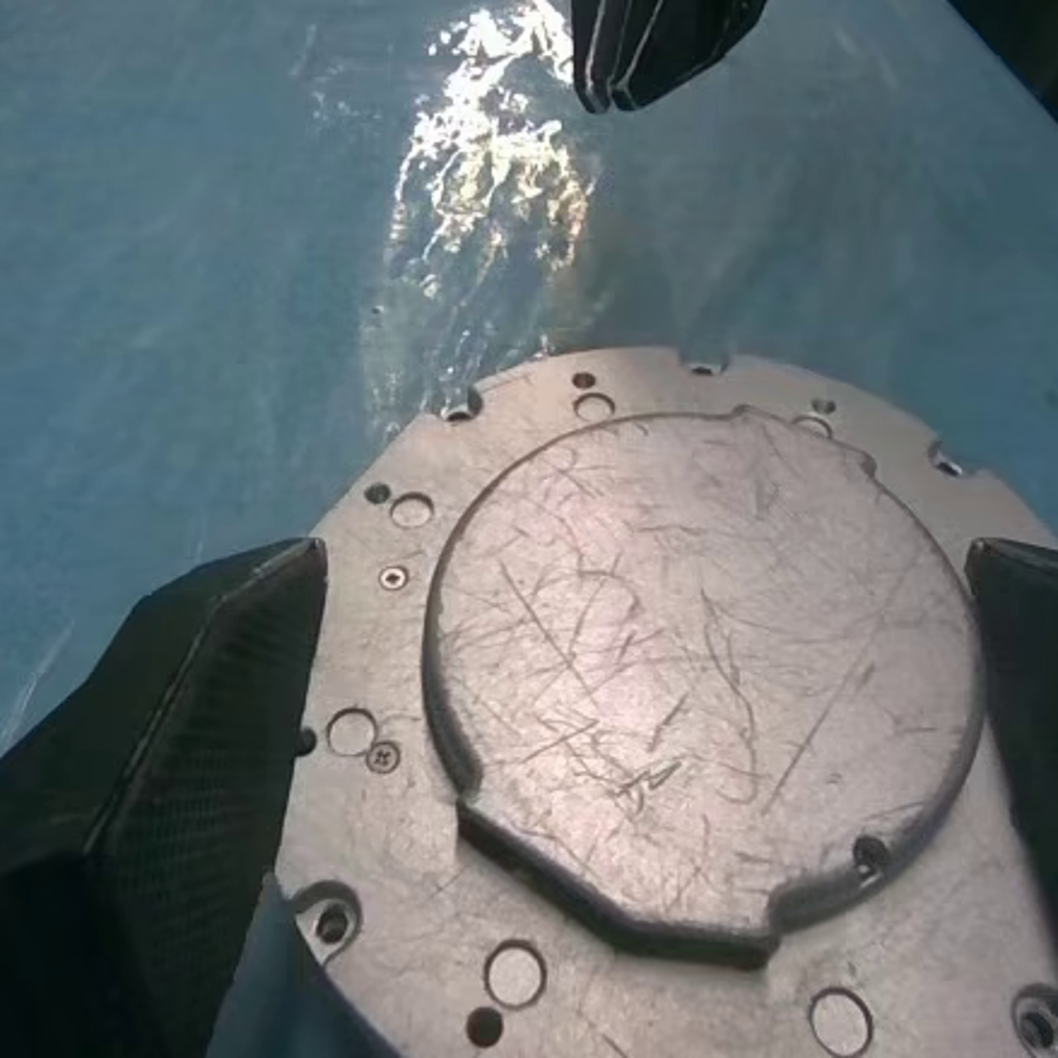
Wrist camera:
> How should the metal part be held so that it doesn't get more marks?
Grip it gently by its edges.
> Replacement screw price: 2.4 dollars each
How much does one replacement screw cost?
One replacement screw costs 2.4 dollars.
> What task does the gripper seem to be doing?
It seems to be grasping or positioning a round metal part between its fingers.
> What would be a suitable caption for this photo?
A scratched metal plate sits between dark gripper fingers above a shiny blue surface.
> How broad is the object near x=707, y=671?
About 56 millimetres across.
